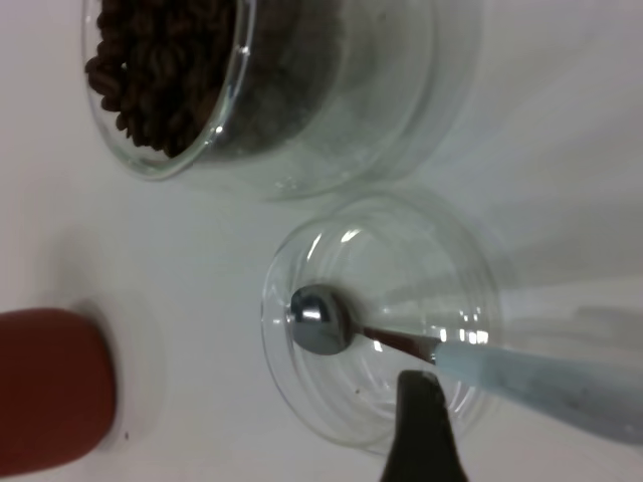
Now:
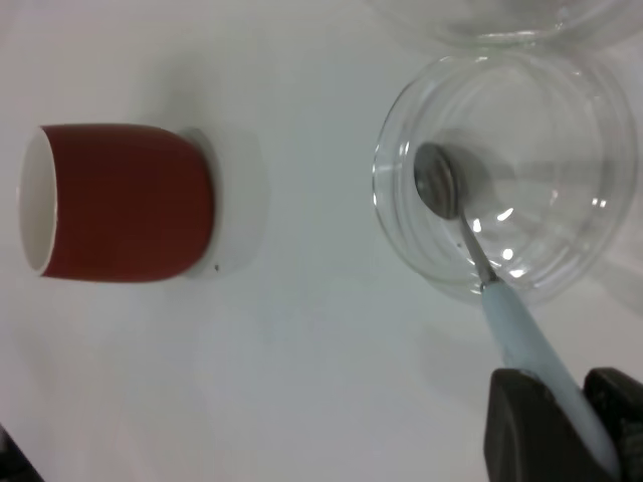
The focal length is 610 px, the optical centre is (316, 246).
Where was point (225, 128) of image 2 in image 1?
[114, 294]
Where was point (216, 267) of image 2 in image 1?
[126, 436]
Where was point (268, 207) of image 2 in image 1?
[164, 365]
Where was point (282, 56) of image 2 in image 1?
[153, 221]
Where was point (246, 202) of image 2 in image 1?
[143, 364]
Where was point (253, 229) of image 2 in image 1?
[154, 390]
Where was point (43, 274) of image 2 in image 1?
out of view
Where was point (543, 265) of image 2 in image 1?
hidden
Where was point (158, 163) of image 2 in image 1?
[49, 343]
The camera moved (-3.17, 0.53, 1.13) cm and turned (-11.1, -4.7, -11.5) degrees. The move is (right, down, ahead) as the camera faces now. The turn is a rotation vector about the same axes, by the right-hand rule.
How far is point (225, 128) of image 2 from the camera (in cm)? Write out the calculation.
In image 1: (114, 294)
Lens distortion: small
With the camera's turn undone = (114, 294) rotated by (11.1, 4.7, 11.5) degrees = (173, 141)
Parallax in x = 173 - 225 = -52 px
Pixels from centre = 173 - 316 = -143 px
Depth = (focal length * move right - pixels from centre * move ahead) / parallax = (610 * (-3.17) - (-143) * 1.13) / (-52) = (-1933.7 - (-161.59)) / (-52) = -1772.11 / (-52) = 34.1 cm
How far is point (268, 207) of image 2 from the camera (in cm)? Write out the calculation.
In image 1: (164, 365)
Lens distortion: small
With the camera's turn undone = (164, 365) rotated by (11.1, 4.7, 11.5) degrees = (209, 218)
Parallax in x = 209 - 268 = -59 px
Pixels from centre = 209 - 316 = -107 px
Depth = (focal length * move right - pixels from centre * move ahead) / parallax = (610 * (-3.17) - (-107) * 1.13) / (-59) = (-1933.7 - (-120.91)) / (-59) = -1812.79 / (-59) = 30.7 cm
